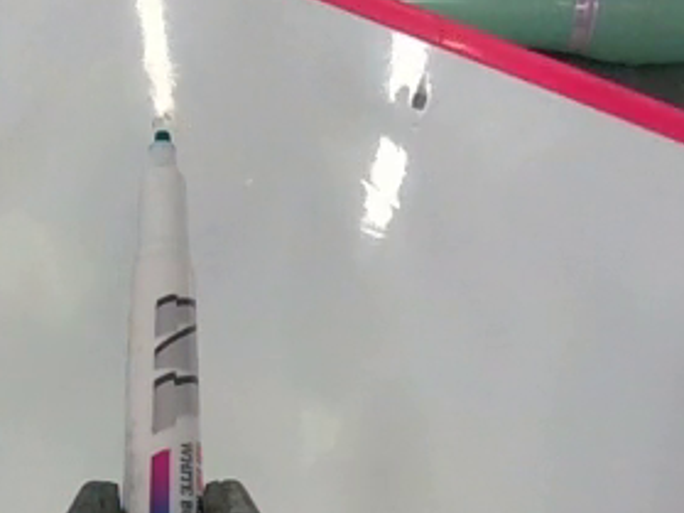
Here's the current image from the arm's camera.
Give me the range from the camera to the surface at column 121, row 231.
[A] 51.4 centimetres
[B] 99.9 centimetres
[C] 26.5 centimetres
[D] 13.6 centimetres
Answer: C
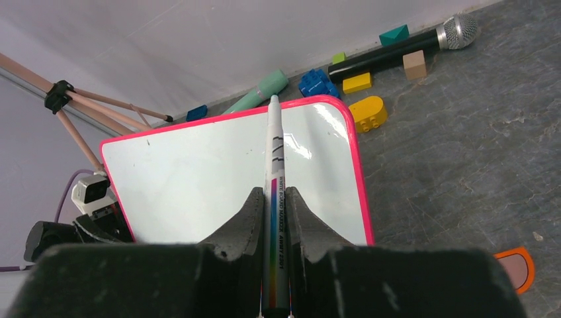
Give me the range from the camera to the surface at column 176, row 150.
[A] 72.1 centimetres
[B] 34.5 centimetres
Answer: B
